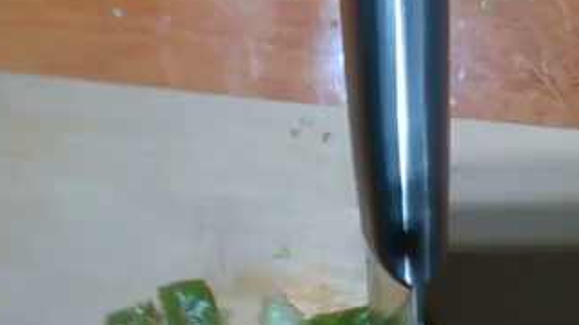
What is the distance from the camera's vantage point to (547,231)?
0.33 m

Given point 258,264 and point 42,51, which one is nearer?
point 258,264

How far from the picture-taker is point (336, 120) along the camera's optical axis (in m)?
0.33

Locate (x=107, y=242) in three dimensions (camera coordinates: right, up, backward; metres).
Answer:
(-0.076, -0.033, -0.339)

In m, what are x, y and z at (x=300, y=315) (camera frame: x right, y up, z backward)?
(0.004, -0.062, -0.333)

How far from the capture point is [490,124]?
1.114ft

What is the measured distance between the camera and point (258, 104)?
33.5 cm

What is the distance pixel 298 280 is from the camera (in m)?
0.33

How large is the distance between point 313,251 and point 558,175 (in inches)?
3.98

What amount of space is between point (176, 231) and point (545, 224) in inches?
5.81

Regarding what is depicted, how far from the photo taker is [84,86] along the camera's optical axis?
0.34 metres

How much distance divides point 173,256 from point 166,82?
0.07 meters

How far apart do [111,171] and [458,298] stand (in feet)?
0.49

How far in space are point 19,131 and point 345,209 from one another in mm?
143

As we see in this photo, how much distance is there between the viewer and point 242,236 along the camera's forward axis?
0.34 metres

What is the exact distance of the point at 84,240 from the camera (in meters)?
0.34

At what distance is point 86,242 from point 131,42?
0.09 meters

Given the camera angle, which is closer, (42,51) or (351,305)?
(351,305)

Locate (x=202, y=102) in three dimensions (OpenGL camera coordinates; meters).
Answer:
(-0.036, 0.024, -0.336)

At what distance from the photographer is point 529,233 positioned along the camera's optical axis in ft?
1.08
